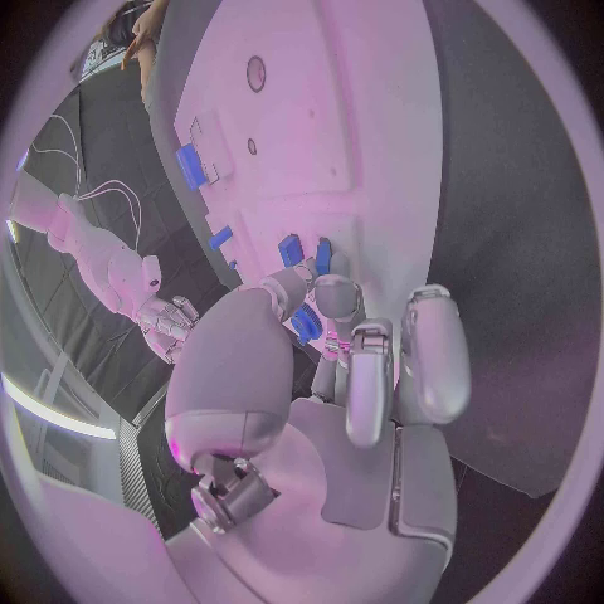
From the camera, how far is the spot at pixel column 178, row 176? (Unit: inches) Roughly is fine. Say it as you would aloud.
Answer:
fourteen inches
What is the distance between the camera and the spot at pixel column 355, row 205? (Unit: inches) Roughly is fine. Say it as you would aloud.
Answer:
four inches
Estimate depth: the spot at pixel column 430, row 223. (Unit: inches) Roughly is fine. Say it as you would aloud.
Answer:
three inches
What distance is the spot at pixel column 391, row 297 from the camera at? (Unit: inches) Roughly is fine. Say it as you would aloud.
Answer:
five inches
Distance of the spot at pixel column 305, row 330 from the lens? (Unit: inches) Roughly is fine. Say it as you would aloud.
Answer:
nine inches
What's the depth of the spot at pixel column 308, row 334 in this frame? (Unit: inches) Roughly is fine. Say it as you would aloud.
Answer:
nine inches
Estimate the distance that separates the spot at pixel column 391, row 297 and the spot at pixel column 355, row 155. (Unit: inches) Roughly is fine. Say it as you would aloud.
Answer:
three inches
